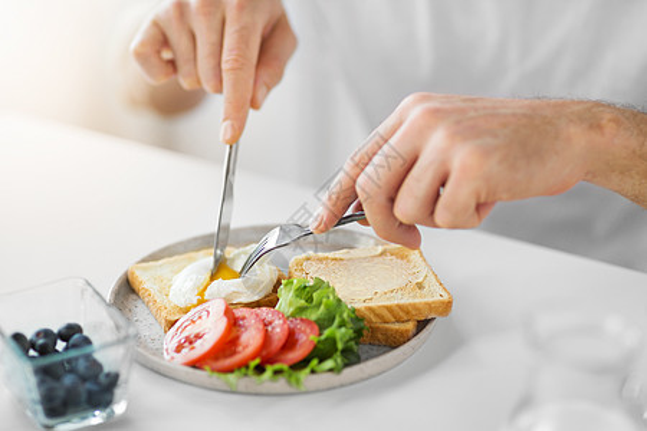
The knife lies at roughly 879 mm from the camera.
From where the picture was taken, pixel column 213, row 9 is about 957 mm away.
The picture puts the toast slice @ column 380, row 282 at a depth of 832 mm.
